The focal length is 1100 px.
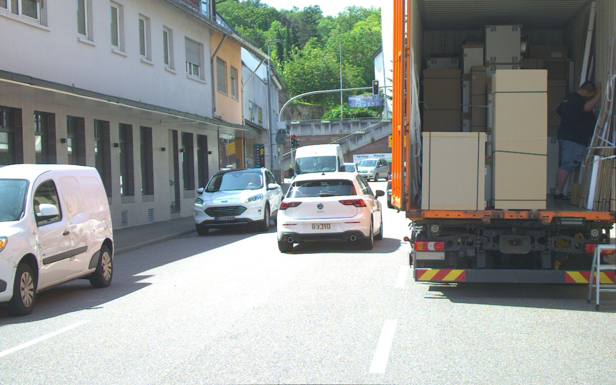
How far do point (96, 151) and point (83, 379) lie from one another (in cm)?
1963

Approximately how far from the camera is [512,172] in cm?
1265

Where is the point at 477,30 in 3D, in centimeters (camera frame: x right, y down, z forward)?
(305, -280, 1962)

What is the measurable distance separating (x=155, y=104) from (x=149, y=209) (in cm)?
441

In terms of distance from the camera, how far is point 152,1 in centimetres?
3228

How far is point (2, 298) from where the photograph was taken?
12375 millimetres

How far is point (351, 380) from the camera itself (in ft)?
26.3

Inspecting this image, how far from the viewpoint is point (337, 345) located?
9.58m

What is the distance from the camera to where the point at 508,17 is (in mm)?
17586

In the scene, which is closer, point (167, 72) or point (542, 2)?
point (542, 2)

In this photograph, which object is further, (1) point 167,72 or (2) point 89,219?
(1) point 167,72

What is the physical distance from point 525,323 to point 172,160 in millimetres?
23624

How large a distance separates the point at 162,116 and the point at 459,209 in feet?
63.6

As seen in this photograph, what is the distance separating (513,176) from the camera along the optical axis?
12655 millimetres

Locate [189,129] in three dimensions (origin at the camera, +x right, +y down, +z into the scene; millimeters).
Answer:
(-3782, -1903, 35638)

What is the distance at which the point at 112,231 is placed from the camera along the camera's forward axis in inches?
617

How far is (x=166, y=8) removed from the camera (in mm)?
33773

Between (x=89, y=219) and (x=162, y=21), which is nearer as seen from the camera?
(x=89, y=219)

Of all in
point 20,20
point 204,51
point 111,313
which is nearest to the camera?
point 111,313

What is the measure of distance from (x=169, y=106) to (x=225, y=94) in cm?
737

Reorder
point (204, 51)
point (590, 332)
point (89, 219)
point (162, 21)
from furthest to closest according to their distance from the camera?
1. point (204, 51)
2. point (162, 21)
3. point (89, 219)
4. point (590, 332)

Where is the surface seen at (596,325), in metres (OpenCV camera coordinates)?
(2.89, 1.35, 10.94)

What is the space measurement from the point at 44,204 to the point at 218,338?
5.31m
